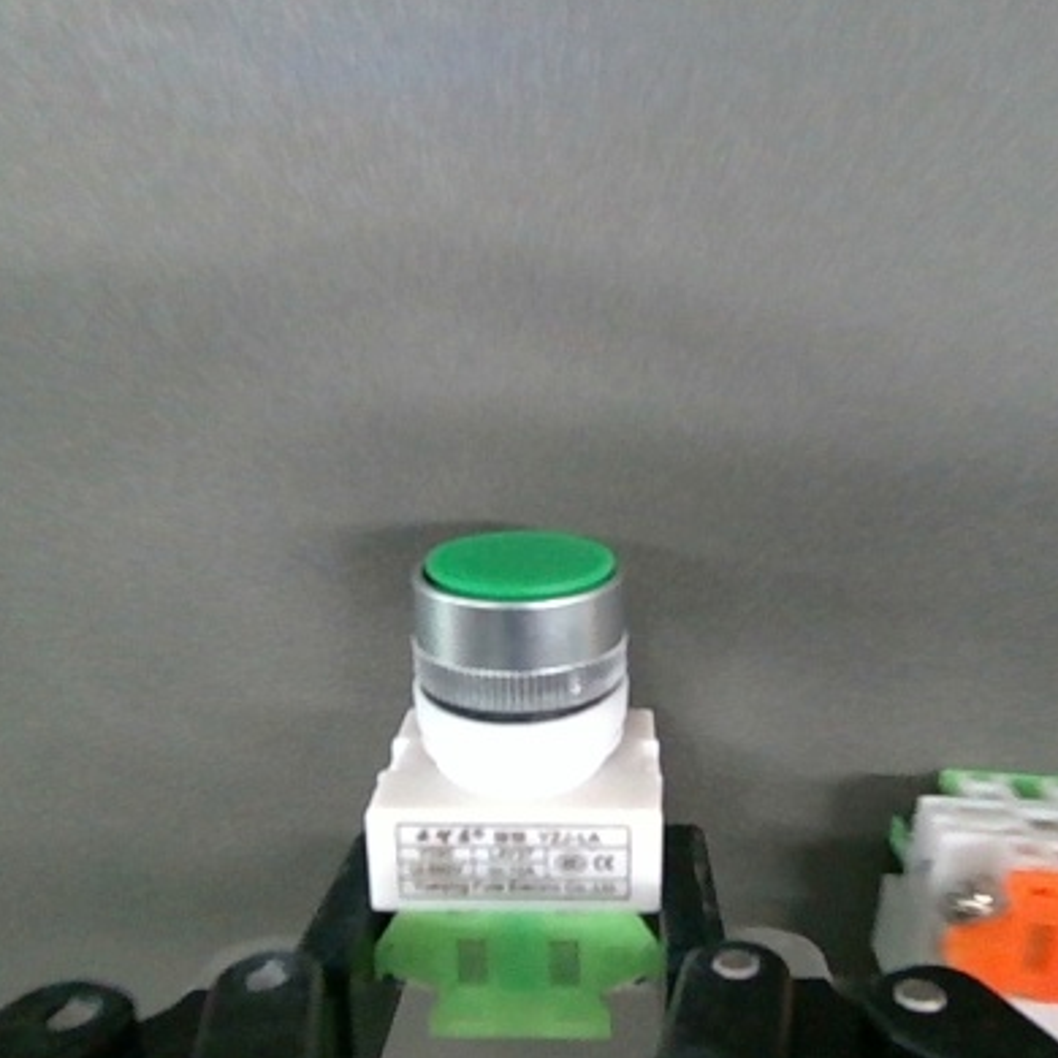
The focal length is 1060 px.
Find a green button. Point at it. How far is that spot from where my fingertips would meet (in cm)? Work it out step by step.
Where the fingertips would meet: at (530, 935), depth: about 16.4 cm
Green button: at (508, 565), depth: about 13.9 cm
Forward = object depth - fingertip depth = 13.9 - 16.4 = -2.5 cm
Right of the fingertips: about -0.1 cm
Down from the fingertips: about -5.9 cm
Distance = sqrt(forward^2 + right^2 + down^2) = sqrt((-2.5)^2 + (-0.1)^2 + (-5.9)^2) = 6.4 cm
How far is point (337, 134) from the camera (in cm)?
14.0
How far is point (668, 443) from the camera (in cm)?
15.1
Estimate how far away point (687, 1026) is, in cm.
10.5
